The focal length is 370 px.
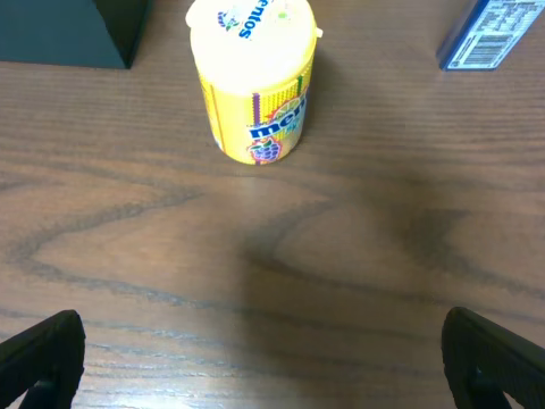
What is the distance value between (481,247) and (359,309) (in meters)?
0.08

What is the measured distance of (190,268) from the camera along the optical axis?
0.21m

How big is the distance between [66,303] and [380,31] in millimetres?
277

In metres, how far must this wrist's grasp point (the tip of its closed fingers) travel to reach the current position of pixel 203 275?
0.12

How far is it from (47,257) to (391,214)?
0.664 ft

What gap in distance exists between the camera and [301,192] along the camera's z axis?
224 millimetres

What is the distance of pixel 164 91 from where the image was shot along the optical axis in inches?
9.90

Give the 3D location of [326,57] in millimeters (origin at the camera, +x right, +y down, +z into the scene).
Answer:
(38, -105, 264)

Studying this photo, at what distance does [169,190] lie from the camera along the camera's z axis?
0.734 ft

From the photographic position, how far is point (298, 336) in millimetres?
194

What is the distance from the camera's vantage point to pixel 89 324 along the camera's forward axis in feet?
0.64

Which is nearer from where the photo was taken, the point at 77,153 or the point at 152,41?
the point at 77,153

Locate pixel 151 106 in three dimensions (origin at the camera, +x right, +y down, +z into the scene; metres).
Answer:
(-0.082, -0.067, 0.247)

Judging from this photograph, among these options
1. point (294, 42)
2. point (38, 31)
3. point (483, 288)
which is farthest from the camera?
point (38, 31)

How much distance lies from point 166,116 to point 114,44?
5.5 cm

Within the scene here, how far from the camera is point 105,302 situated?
0.651 ft

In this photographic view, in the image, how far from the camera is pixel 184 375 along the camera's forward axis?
0.19 meters

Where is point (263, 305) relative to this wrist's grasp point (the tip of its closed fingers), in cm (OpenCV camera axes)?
(0.0, 2.0, 10.5)

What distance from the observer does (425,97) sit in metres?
0.25

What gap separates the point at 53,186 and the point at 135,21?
0.13 metres

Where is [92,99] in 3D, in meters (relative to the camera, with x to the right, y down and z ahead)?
(-0.125, -0.073, 0.248)

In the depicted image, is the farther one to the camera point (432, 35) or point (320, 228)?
point (432, 35)

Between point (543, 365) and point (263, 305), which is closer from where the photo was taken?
point (543, 365)

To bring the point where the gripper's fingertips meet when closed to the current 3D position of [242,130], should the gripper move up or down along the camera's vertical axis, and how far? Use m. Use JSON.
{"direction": "up", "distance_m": 0.073}

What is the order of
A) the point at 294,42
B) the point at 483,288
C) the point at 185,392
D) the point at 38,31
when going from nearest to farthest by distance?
the point at 294,42 < the point at 185,392 < the point at 483,288 < the point at 38,31

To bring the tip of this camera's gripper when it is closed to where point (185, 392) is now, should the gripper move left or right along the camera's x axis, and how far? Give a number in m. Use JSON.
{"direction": "left", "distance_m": 0.039}

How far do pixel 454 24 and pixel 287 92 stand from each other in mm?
188
